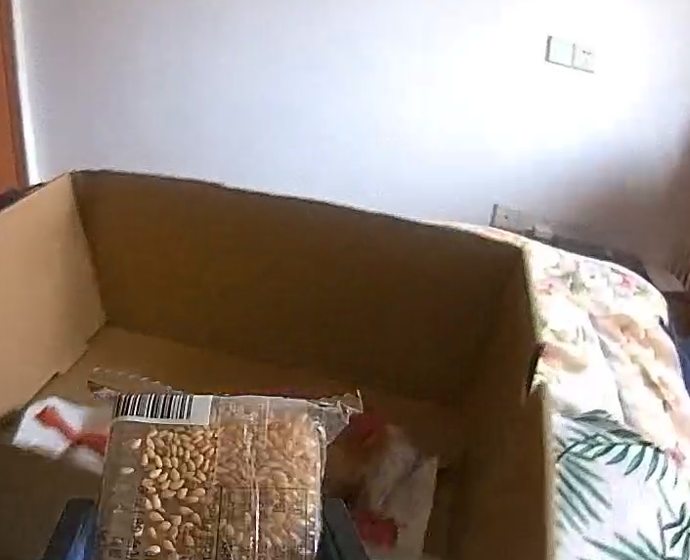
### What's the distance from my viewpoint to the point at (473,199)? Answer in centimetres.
About 207.9cm.

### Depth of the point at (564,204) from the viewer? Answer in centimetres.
About 202.9cm.

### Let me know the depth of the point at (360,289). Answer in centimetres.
About 38.1cm.

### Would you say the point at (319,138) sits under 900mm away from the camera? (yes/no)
No.

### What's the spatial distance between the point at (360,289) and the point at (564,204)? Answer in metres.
About 1.842m.

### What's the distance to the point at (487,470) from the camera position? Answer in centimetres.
About 27.5cm.

